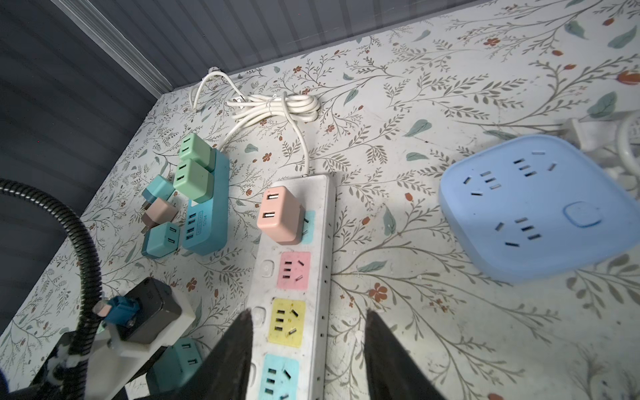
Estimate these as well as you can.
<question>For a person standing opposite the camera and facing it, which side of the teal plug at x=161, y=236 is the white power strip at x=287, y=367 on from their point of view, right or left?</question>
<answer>left</answer>
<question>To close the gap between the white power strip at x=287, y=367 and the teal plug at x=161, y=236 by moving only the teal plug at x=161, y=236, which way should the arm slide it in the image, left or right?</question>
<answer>right</answer>
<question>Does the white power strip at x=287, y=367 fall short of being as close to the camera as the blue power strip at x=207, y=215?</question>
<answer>no</answer>
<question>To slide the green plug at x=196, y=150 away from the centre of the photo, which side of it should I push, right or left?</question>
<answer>right</answer>
